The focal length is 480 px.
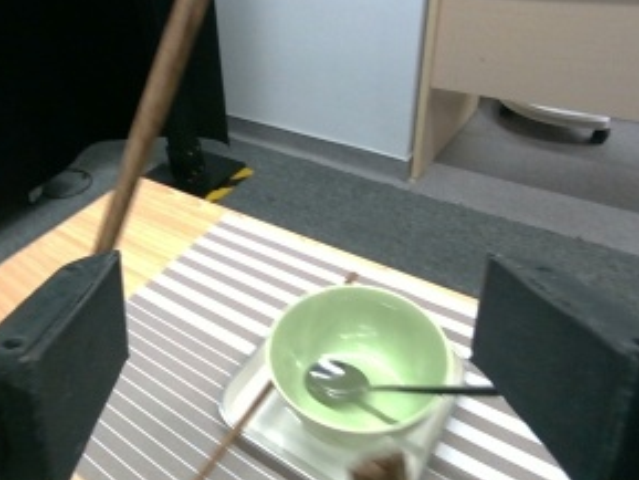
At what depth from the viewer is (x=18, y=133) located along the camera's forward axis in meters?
1.37

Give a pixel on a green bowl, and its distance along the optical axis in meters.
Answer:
[357, 324], 0.379 meters

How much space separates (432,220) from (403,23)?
0.57 metres

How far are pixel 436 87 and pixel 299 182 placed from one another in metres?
0.53

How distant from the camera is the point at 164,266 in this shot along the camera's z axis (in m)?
0.49

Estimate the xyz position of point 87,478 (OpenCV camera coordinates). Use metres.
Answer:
(-0.166, 0.171, 0.322)

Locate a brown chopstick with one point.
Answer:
(153, 105)

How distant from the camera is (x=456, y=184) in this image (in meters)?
1.64

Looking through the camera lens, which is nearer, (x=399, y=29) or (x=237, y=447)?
(x=237, y=447)

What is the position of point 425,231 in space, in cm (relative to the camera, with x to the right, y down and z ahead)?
(30.5, -2.5, 145.5)

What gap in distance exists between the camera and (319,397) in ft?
1.14

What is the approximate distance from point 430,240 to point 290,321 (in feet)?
3.67

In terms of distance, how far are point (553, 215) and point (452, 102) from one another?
1.659 feet

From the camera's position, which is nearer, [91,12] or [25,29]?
[25,29]

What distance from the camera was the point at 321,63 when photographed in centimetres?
160.2

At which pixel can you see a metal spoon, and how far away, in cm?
(368, 385), 34.7 cm

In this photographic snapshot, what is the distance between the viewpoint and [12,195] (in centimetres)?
142.3

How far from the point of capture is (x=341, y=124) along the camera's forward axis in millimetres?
1700

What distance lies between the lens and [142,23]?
1366mm

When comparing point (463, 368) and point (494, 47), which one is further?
point (494, 47)
